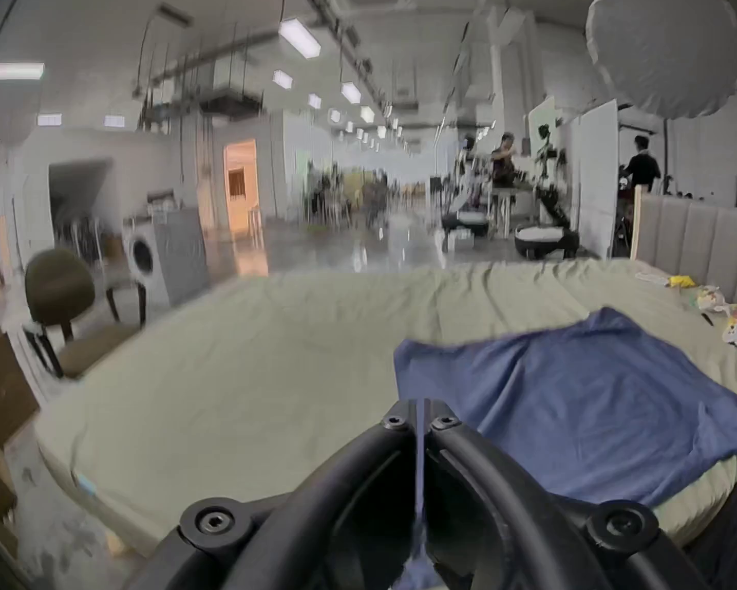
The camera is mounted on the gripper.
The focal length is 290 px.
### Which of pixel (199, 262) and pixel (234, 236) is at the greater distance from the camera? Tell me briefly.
pixel (234, 236)

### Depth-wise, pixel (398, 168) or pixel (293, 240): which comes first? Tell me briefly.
Pixel (293, 240) is the nearer one.

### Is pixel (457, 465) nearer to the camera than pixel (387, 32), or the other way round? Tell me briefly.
That's pixel (457, 465).

